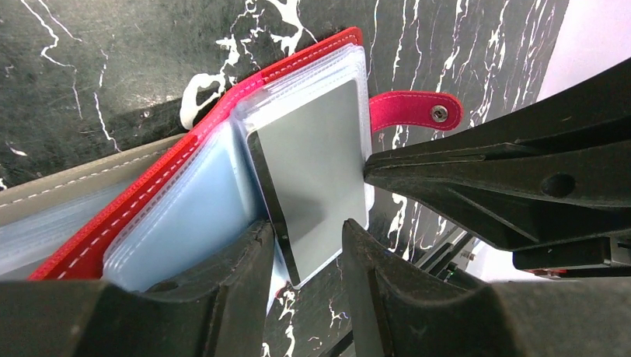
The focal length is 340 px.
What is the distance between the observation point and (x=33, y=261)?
0.079 meters

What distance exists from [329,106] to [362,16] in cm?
5.8

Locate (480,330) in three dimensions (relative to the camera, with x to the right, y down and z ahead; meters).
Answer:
(0.018, 0.016, 0.035)

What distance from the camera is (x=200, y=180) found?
0.100 metres

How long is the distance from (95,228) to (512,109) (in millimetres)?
464

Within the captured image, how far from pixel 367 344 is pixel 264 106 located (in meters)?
0.080

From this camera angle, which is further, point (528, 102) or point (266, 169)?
point (528, 102)

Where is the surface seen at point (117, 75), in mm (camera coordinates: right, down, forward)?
(-56, -29, 94)

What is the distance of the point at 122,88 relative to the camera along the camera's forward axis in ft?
0.316

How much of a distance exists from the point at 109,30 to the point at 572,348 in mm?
113

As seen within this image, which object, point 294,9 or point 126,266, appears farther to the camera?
point 294,9

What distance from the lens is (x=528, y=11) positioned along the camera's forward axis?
1.100 ft

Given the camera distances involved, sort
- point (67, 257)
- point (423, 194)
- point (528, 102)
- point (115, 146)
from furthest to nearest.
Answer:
point (528, 102), point (423, 194), point (115, 146), point (67, 257)

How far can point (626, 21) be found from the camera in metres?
0.429

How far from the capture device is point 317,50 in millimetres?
142

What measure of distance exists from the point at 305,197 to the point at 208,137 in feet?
0.171

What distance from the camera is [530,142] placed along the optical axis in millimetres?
121

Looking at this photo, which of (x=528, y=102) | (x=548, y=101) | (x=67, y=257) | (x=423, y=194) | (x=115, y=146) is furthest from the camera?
(x=528, y=102)

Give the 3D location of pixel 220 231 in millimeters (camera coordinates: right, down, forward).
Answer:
(-32, 18, 111)

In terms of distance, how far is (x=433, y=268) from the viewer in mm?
393

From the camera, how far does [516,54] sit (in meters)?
0.355

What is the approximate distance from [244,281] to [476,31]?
268mm
